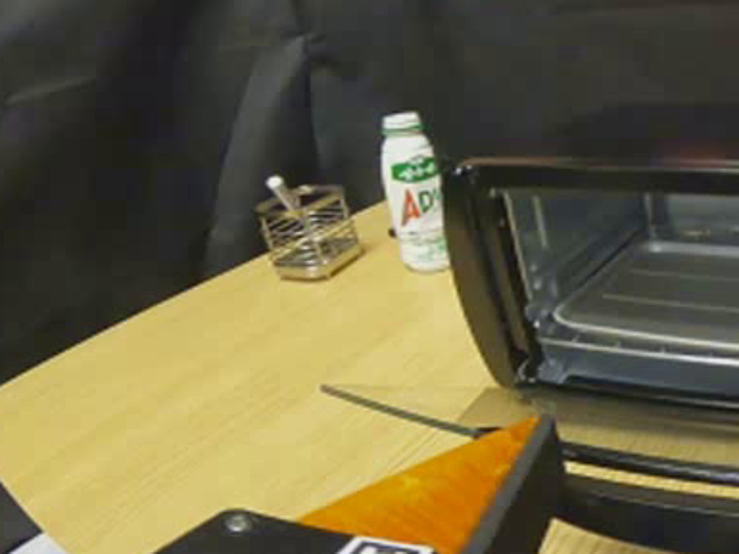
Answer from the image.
[request] Depth to the round wooden table at 221,395, please.
A. 79.4 cm
B. 51.0 cm
[reply] B
[request] Can you tell how far the spot at pixel 356,137 is from the camera?
A. 116.3 cm
B. 215.2 cm
C. 398.3 cm
[reply] A
[request] When you look at this picture and think about how far things are from the camera, which would you say is nearer, the spot at pixel 720,324 or the green label at 413,188?
A. the spot at pixel 720,324
B. the green label at 413,188
[reply] A
